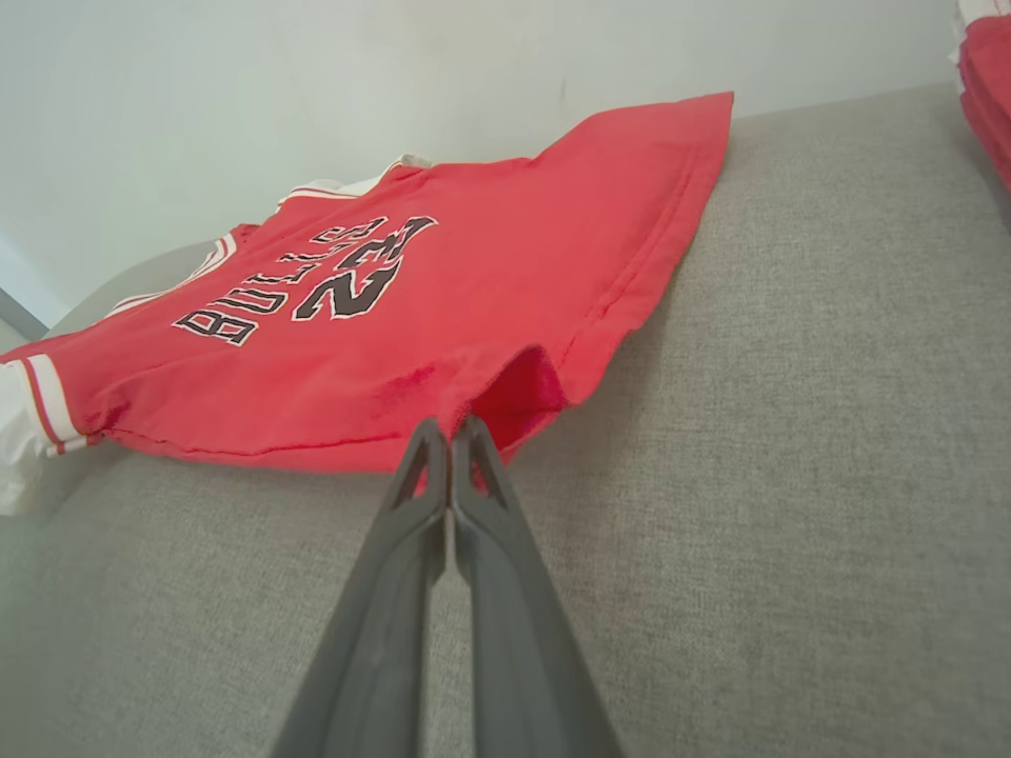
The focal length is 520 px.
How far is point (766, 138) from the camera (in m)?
0.281
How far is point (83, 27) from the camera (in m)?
0.577
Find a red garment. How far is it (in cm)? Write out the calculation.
Pixel: (440, 296)
Edge pixels: (39, 411), (686, 249)
Apparent size = √((686 - 39)² + (411 - 249)²) = 667 px
Actual size ≈ 33.8 cm
Distance = focal length · actual size / apparent size = 520 · 33.8 / 667 = 26.4 cm
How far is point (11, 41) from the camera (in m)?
0.619
